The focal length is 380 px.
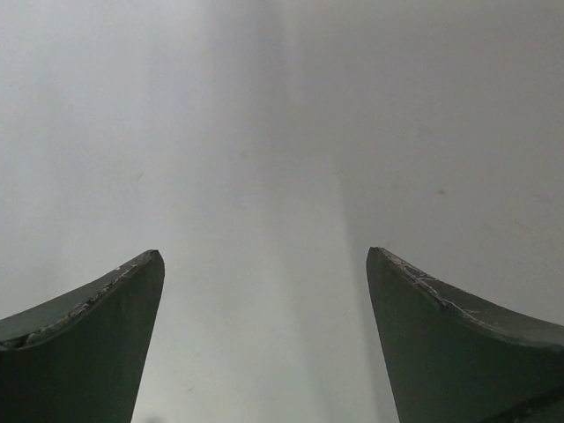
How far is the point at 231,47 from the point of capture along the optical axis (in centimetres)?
31.8

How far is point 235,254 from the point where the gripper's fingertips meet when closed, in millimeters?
109

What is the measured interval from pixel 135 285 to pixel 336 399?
0.16 meters

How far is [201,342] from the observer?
0.23 metres

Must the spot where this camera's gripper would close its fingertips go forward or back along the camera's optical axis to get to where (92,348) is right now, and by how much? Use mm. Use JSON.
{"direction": "back", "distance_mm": 60}

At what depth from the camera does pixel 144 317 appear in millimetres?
126

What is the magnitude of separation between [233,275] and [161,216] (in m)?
0.07

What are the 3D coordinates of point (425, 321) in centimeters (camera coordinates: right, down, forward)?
(3.6, 2.7, 9.6)

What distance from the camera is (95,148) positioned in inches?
11.02

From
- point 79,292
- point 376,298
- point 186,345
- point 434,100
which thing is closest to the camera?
point 79,292

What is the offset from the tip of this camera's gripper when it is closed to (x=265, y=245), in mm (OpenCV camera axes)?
(-4, 4, 109)

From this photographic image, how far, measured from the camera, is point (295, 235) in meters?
0.26

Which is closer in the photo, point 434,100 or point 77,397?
point 77,397

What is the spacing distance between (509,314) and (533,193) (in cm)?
23.5

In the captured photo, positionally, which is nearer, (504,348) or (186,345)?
(504,348)

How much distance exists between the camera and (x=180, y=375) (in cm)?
22.7

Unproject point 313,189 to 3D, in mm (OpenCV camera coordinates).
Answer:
(22, -16, 274)

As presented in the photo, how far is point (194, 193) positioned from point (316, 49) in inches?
6.37

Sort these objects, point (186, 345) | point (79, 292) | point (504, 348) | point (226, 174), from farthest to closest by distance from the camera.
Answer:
point (226, 174)
point (186, 345)
point (79, 292)
point (504, 348)

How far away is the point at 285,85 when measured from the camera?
306mm

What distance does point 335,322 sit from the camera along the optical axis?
0.794 ft

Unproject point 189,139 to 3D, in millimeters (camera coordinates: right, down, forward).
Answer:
(-70, -54, 285)

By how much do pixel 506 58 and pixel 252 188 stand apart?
24.3cm

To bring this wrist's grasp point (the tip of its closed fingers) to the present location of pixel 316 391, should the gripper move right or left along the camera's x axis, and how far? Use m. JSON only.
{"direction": "right", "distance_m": 0.028}

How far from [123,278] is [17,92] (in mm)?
275

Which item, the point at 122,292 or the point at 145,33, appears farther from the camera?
the point at 145,33

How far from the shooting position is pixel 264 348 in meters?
0.23
